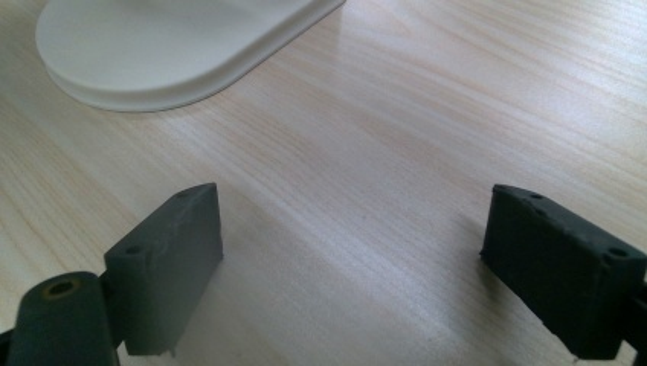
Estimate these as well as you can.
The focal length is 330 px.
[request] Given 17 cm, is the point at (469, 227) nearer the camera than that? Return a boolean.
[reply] True
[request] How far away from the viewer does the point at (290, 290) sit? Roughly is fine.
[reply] The distance between the camera and the point at (290, 290) comes out to 10 cm.
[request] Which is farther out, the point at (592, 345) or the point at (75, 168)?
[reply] From the camera's viewpoint, the farther of the point at (592, 345) and the point at (75, 168) is the point at (75, 168).
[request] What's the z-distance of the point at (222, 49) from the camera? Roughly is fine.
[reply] The point at (222, 49) is at a depth of 14 cm.
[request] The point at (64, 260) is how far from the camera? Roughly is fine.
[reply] The point at (64, 260) has a depth from the camera of 10 cm.
